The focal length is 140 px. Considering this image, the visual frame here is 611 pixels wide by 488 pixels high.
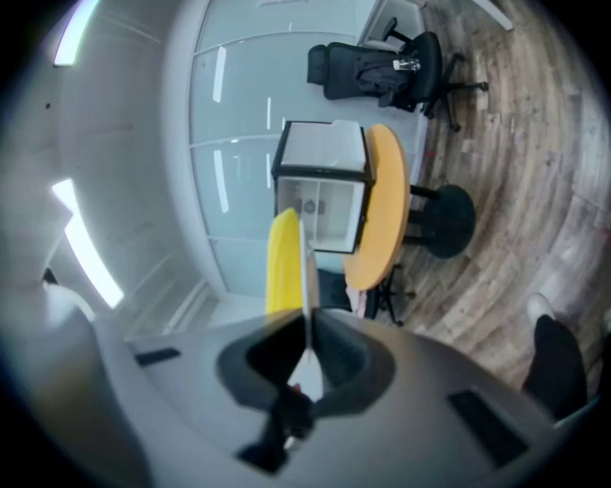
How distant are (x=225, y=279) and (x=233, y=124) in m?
2.027

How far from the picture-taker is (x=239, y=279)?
2015 mm

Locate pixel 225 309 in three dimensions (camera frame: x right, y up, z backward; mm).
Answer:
(-1349, -1118, -2168)

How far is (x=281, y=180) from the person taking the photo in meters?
0.661

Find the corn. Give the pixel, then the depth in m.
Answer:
(284, 262), 0.131 m

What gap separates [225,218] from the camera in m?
1.525

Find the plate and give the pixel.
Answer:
(306, 276)

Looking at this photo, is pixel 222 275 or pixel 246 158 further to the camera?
pixel 222 275

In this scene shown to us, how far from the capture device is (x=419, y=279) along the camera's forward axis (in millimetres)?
1047

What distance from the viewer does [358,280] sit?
742 mm

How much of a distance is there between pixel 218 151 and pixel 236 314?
226.6 cm

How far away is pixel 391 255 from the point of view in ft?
1.460

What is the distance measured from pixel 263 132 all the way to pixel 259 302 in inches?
90.52

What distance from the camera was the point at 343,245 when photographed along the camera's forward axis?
82.2cm

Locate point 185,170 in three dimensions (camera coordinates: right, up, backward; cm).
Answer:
(-137.9, 83.2, -127.1)

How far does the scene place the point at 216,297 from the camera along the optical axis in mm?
2329

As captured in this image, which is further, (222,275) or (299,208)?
(222,275)

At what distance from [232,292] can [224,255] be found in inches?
30.95

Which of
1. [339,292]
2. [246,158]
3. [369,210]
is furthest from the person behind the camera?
[339,292]
